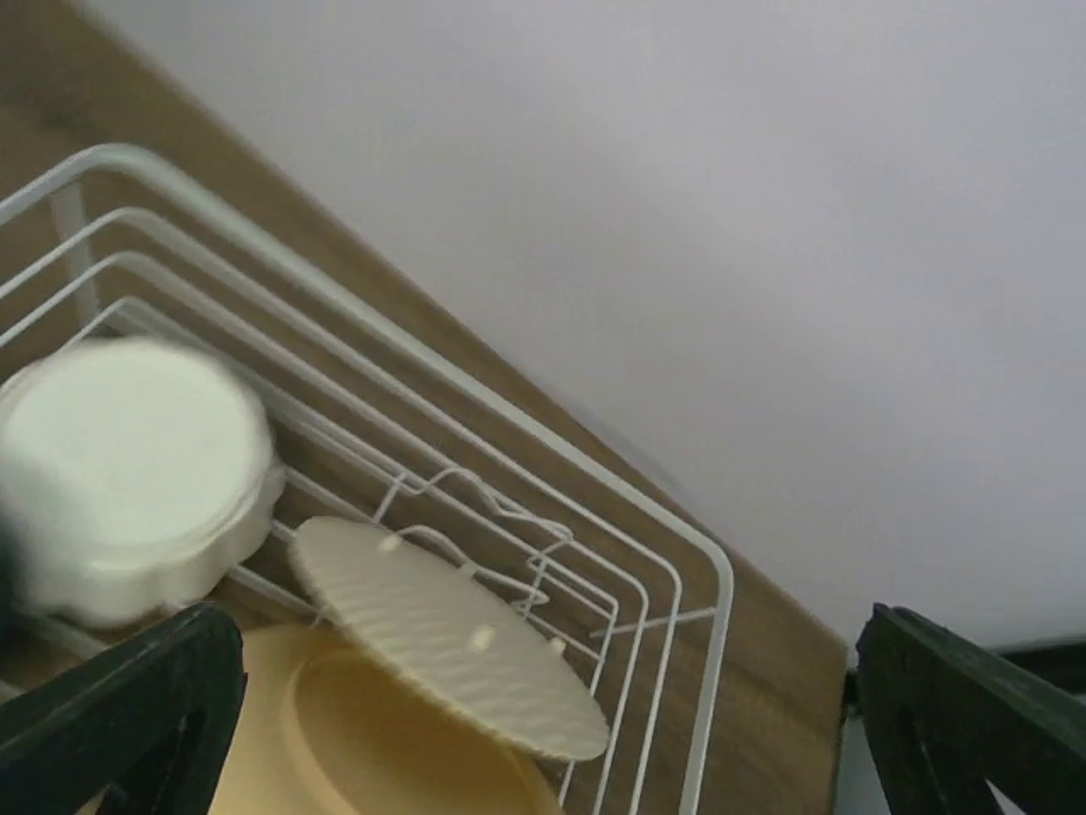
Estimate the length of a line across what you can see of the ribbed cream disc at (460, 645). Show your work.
True size ≈ 16.3 cm
Edges: (301, 528), (603, 750)
Apparent size = √((603 - 301)² + (750 - 528)²) = 375 px
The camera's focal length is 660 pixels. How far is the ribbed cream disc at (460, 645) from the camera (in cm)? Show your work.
Depth = focal length · true size / apparent size = 660 · 16.3 / 375 = 28.7 cm
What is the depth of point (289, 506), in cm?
39.3
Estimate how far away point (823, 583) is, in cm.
54.9
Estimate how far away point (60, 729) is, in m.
0.06
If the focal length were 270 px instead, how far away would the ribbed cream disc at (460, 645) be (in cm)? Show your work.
Depth = focal length · true size / apparent size = 270 · 16.3 / 375 = 11.7 cm
